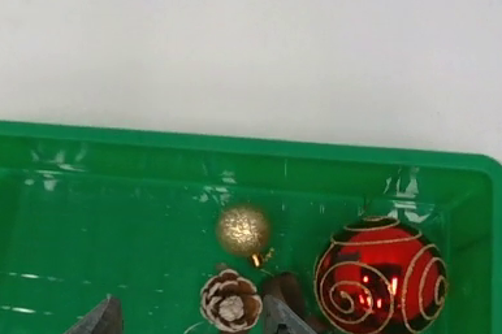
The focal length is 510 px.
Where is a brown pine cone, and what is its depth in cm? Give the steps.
Location: (229, 300)
Opposite edges: (206, 282), (255, 322)
Size in pixels = √((255 − 206)² + (322 − 282)²) = 63 px
True size ≈ 4.1 cm
Distance from the camera = focal length × true size / size in pixels = 510 × 4.1 / 63 = 33.2 cm
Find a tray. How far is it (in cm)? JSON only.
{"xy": [44, 220], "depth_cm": 38.2}
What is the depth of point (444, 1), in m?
0.391
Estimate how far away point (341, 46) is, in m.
0.392
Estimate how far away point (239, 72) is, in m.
0.396
